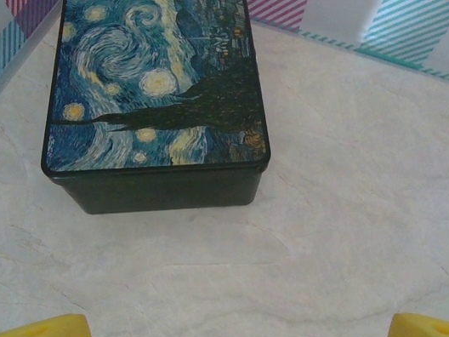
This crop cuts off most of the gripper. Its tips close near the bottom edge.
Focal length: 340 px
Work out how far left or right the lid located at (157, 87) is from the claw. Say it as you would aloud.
Left by seven centimetres
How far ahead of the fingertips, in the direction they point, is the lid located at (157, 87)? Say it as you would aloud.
Twenty-three centimetres
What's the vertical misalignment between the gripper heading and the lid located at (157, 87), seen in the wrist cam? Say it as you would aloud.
Up by four centimetres
